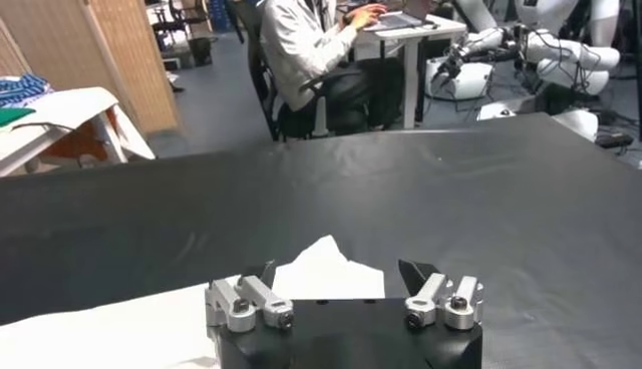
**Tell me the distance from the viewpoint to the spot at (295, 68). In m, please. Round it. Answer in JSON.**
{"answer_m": 1.4}

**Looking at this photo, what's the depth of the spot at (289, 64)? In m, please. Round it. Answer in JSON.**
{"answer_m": 1.4}

